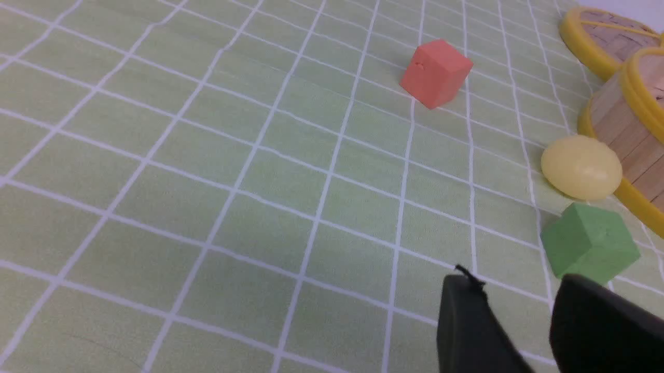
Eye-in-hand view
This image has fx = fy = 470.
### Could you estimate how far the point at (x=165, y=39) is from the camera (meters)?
approx. 0.321 m

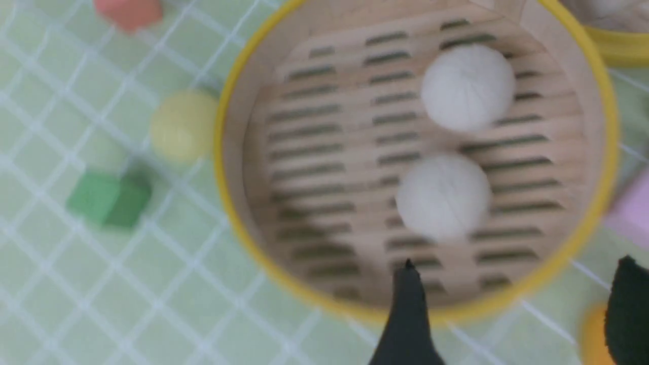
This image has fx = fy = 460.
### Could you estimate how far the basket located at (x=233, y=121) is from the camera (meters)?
approx. 0.297 m

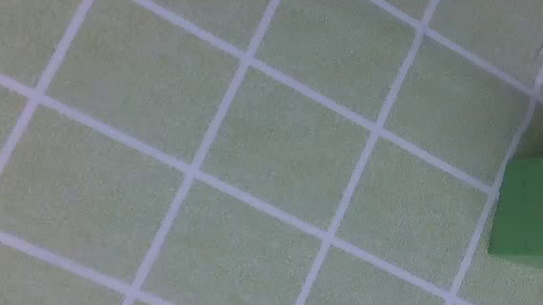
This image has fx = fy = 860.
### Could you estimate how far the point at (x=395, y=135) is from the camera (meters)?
approx. 0.282 m

